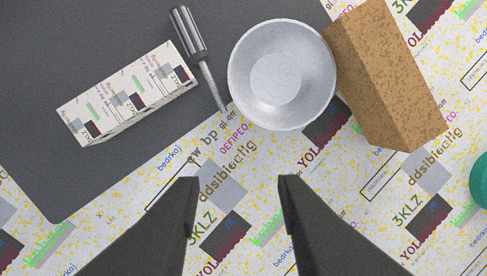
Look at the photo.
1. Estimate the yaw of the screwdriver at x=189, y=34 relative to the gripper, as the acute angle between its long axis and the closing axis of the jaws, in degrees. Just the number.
67
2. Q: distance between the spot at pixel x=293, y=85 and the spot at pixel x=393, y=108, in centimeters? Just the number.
11.2
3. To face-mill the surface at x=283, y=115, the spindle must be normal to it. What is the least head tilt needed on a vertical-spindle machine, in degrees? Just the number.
49
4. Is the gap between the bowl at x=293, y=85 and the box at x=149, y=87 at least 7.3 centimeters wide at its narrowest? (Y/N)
N
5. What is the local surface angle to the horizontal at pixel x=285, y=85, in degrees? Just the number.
0
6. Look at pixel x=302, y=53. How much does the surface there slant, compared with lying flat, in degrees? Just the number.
47
